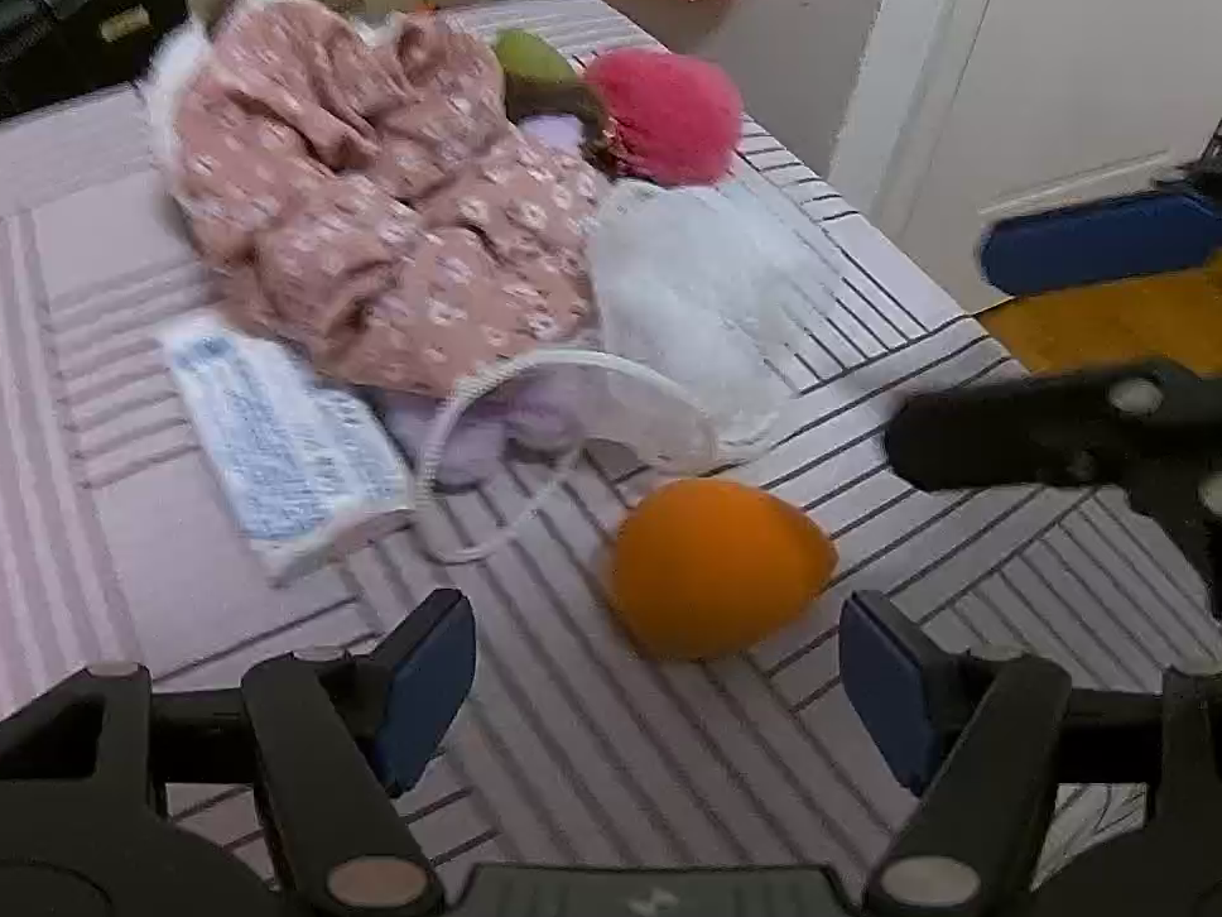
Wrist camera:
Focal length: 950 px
To fit around the orange soft ball located at x=715, y=565, the fingers should spread 5.1 cm.
From where the picture was taken, the floral garment located at x=399, y=205 is about 19.6 cm away.
Between the floral garment located at x=399, y=205 and the orange soft ball located at x=715, y=565, the distance is 10.1 cm.
The depth at the orange soft ball located at x=715, y=565 is 19.1 cm.
